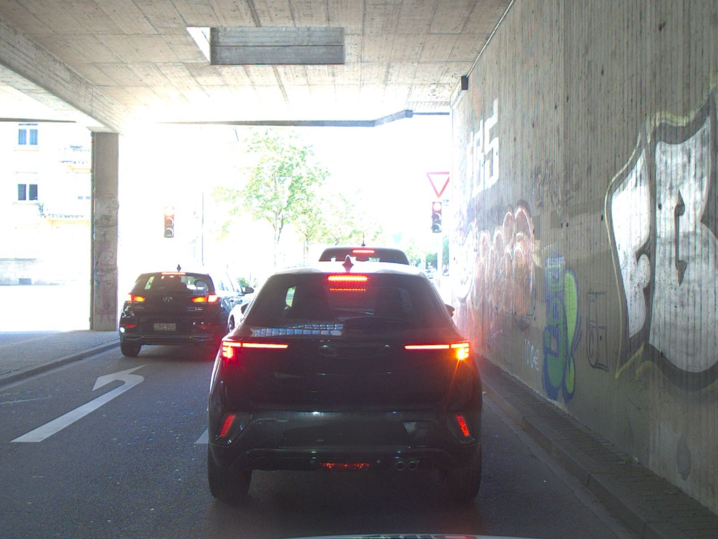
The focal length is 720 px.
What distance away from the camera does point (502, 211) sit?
34.7 feet

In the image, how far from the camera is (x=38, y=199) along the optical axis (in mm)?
47654

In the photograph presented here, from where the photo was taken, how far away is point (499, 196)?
10830mm

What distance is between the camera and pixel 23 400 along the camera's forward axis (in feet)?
27.0

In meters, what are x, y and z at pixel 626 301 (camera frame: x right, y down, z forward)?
(2.18, 0.25, 5.83)

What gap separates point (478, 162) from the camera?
41.3 feet

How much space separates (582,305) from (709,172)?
2.71 meters

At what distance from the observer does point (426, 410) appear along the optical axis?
13.9ft

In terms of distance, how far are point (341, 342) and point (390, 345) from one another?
11.3 inches

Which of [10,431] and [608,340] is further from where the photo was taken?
[10,431]

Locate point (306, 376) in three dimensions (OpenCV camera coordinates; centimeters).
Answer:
(-31, 60, 429)

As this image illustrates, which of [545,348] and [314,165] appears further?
[314,165]

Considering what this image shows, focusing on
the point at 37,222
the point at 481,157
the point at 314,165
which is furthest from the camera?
the point at 314,165

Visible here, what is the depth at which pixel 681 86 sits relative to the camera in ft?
15.9

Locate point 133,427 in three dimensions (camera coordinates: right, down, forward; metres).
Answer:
(-2.10, 1.41, 6.84)

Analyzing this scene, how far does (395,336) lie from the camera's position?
14.0ft

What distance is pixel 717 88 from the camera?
14.3 feet

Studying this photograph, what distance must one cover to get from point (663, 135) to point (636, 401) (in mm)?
1963

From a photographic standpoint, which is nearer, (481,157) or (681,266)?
(681,266)

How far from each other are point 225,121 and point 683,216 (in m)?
14.0

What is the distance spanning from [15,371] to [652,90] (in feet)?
28.0

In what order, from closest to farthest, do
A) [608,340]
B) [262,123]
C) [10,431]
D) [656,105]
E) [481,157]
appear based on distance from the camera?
[656,105] < [608,340] < [10,431] < [481,157] < [262,123]

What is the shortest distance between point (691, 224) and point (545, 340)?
12.3 ft
